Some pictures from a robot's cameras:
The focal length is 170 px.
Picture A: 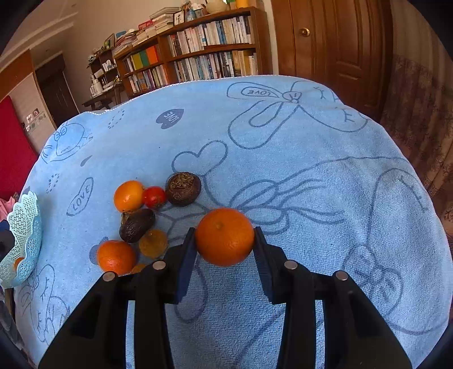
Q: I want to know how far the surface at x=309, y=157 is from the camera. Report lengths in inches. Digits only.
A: 7.7
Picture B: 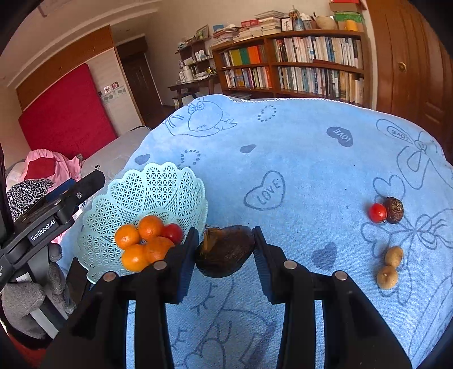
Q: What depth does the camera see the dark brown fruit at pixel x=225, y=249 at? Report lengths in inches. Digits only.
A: 3.7
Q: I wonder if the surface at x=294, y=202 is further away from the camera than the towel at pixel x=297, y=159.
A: No.
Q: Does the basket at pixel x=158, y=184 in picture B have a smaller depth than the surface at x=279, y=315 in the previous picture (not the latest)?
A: No.
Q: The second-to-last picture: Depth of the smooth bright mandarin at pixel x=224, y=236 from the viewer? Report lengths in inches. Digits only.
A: 4.0
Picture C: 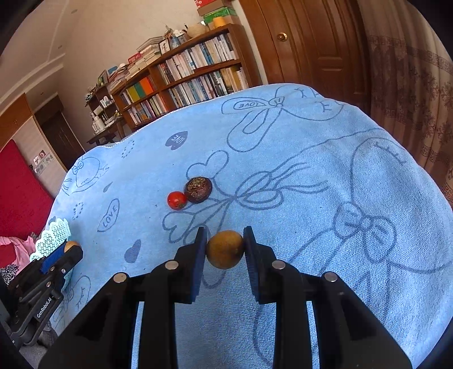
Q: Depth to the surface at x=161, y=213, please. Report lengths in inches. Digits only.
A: 9.7
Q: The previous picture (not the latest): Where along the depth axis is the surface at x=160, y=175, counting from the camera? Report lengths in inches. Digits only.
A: 11.4
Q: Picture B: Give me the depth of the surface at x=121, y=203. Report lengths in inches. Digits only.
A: 10.9
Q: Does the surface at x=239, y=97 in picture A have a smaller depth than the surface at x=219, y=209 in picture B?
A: No.
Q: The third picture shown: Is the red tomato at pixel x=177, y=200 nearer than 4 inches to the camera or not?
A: No.
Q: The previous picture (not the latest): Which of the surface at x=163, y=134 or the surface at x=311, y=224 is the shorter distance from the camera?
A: surface at x=311, y=224
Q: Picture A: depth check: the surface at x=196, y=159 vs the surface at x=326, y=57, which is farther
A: surface at x=326, y=57
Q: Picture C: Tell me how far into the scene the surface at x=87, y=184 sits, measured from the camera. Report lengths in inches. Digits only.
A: 16.8
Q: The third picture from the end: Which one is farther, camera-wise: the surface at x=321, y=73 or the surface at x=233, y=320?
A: surface at x=321, y=73
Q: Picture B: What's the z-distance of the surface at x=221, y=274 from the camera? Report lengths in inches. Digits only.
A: 3.8
